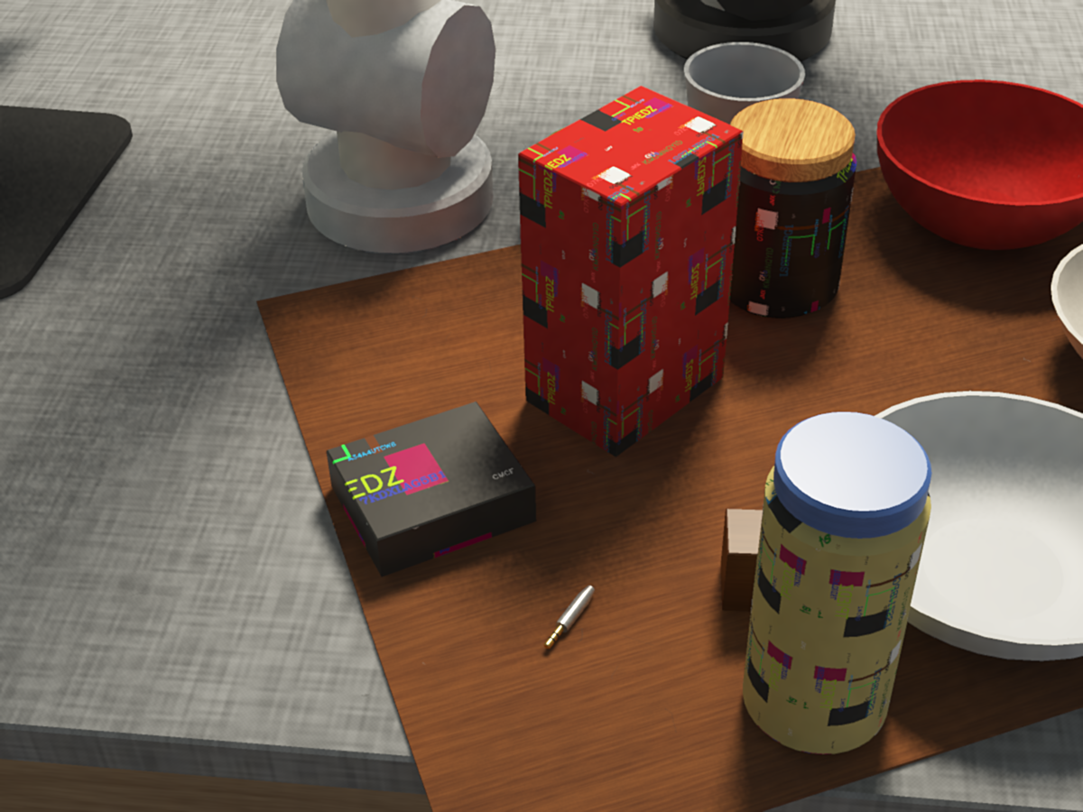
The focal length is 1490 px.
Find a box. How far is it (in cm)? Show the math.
Pixel: (627, 264)
Endpoints: (605, 450), (635, 89)
Size in pixels = √((635 − 605)² + (450 − 89)²) = 362 px
True size ≈ 19.3 cm
Distance = focal length × true size / size in pixels = 1490 × 19.3 / 362 = 79.4 cm
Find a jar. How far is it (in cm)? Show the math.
Pixel: (835, 579)
Endpoints: (755, 572), (913, 594)
Size in pixels = √((913 − 755)² + (594 − 572)²) = 160 px
True size ≈ 6.3 cm
Distance = focal length × true size / size in pixels = 1490 × 6.3 / 160 = 58.7 cm
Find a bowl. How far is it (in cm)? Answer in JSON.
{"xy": [1000, 523], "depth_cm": 76.3}
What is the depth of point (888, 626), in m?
0.608
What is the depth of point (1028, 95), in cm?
98.8
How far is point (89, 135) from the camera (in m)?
1.061
